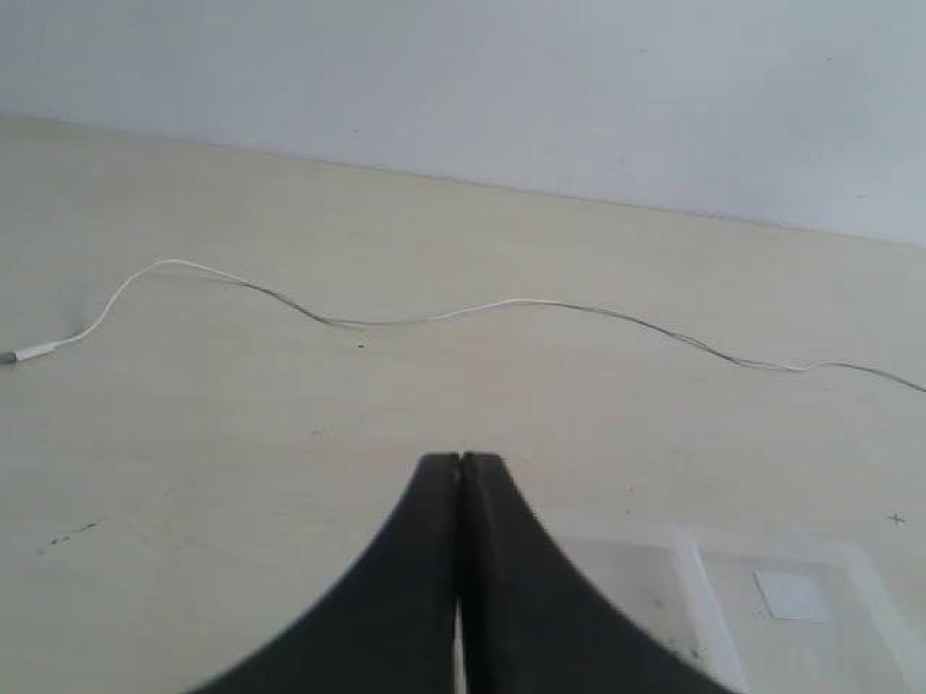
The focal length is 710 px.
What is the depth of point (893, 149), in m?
0.69
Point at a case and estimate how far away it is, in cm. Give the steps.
Position in the image: (782, 609)
Opposite edges: (761, 593), (823, 598)
Apparent size = √((823 - 761)² + (598 - 593)²) = 62 px
Real size ≈ 3.1 cm
Depth = focal length · real size / apparent size = 710 · 3.1 / 62 = 35.5 cm
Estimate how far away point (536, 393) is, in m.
0.43
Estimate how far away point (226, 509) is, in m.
0.33
